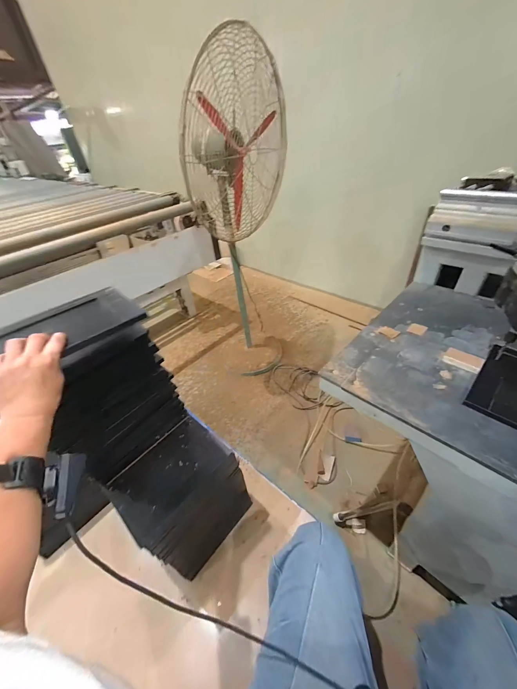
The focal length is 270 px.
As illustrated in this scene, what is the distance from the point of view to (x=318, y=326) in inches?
78.31

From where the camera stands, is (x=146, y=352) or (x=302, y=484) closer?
(x=146, y=352)

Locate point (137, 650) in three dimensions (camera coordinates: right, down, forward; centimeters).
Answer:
(-33.8, 85.5, 75.1)

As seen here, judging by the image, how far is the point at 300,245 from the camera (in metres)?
2.315

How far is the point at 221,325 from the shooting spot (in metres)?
2.041

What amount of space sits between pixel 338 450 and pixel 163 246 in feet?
4.387

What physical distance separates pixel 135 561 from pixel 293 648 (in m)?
0.701

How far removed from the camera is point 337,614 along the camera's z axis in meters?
0.439

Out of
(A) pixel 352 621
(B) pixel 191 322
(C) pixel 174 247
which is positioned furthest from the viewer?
(B) pixel 191 322

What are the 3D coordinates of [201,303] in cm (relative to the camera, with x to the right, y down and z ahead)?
(-50.1, -35.4, 235.1)

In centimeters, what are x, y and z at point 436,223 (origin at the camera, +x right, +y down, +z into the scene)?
(51.1, -34.8, 77.2)

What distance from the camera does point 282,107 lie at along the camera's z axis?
1150 mm

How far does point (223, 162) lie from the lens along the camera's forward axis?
1.078m

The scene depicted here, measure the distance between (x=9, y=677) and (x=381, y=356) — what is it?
2.231 ft

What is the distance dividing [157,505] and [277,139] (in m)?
1.479

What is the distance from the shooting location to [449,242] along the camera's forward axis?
2.529 ft

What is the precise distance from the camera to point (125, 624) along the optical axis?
78.6cm

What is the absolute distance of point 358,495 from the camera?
1.086 metres

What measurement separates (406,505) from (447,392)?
50.1 cm

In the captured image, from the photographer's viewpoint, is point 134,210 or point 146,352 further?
point 134,210

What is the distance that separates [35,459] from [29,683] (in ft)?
0.657

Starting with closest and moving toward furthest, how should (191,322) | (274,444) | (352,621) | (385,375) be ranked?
(352,621), (385,375), (274,444), (191,322)
